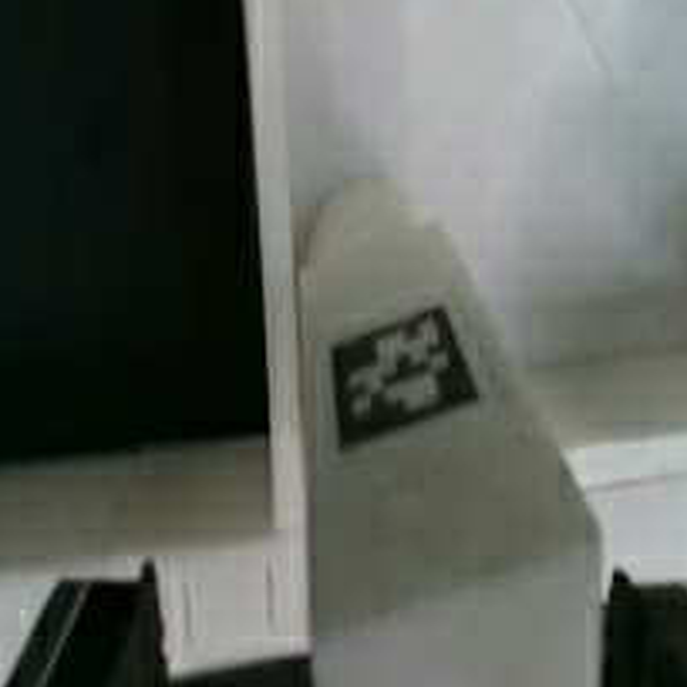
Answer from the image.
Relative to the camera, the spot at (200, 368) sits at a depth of 14 cm.
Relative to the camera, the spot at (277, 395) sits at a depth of 12 cm.
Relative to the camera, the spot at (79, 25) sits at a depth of 12 cm.
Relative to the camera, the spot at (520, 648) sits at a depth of 7 cm.
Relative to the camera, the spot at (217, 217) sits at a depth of 14 cm.
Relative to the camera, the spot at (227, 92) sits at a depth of 13 cm.
